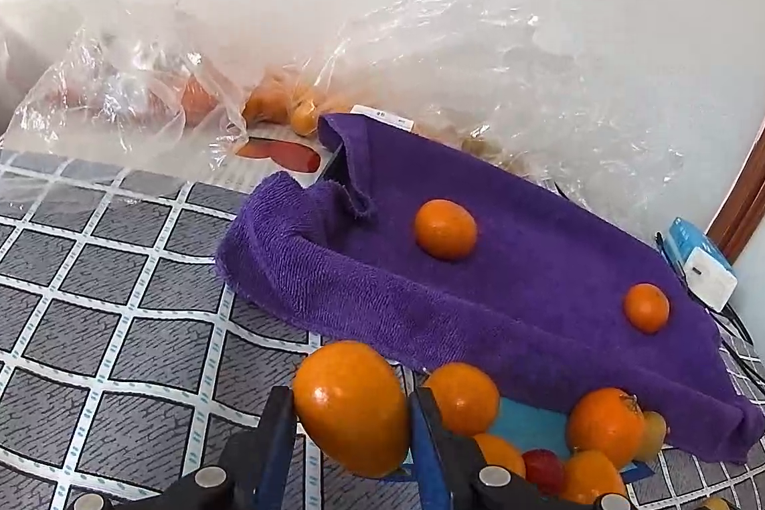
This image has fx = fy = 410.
<question>I'd like the distance from the camera to the red fruit. Report lengths in cm. Format: JSON</question>
<answer>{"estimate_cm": 14.1}</answer>
<question>Ignore everything else; how wide is the large orange seen at (x=348, y=392) (cm)? Format: JSON</question>
<answer>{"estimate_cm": 2.8}</answer>
<question>Compute the depth of the large orange seen at (x=348, y=392) in camera coordinates. Report lengths in cm. Format: JSON</question>
<answer>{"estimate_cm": 10.4}</answer>
